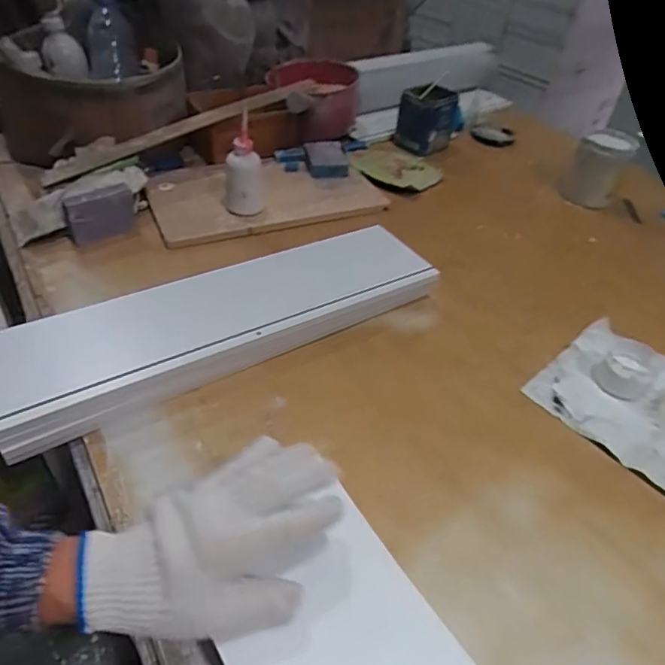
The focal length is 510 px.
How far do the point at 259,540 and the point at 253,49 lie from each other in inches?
35.16

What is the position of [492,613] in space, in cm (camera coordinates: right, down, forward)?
(13.3, 23.4, 42.9)

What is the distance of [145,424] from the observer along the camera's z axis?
0.55 m

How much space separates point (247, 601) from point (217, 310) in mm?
442

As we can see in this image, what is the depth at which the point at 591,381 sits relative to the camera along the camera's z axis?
644 mm

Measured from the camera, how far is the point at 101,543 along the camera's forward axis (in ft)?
1.10

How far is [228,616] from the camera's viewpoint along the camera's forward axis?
1.067ft

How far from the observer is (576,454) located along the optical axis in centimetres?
54.9

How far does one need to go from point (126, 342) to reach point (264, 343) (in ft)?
0.68

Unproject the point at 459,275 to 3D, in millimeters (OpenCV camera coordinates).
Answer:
(189, -84, 765)

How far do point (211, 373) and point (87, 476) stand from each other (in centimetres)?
16.2

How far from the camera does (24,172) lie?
0.98 metres

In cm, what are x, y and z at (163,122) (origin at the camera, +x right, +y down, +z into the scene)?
(-30.9, -38.5, 94.1)

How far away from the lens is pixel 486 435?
1.874ft

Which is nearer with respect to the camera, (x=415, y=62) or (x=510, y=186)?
(x=510, y=186)

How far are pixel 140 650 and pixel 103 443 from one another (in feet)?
0.67

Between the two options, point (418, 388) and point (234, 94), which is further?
point (234, 94)

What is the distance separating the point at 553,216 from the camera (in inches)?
36.79

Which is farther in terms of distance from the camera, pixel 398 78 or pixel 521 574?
pixel 398 78

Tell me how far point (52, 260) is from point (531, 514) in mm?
719

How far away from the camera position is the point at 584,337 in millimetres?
698

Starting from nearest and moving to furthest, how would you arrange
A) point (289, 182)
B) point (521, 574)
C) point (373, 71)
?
point (521, 574), point (289, 182), point (373, 71)

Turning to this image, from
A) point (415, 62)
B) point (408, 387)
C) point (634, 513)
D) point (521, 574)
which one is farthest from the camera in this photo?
point (415, 62)
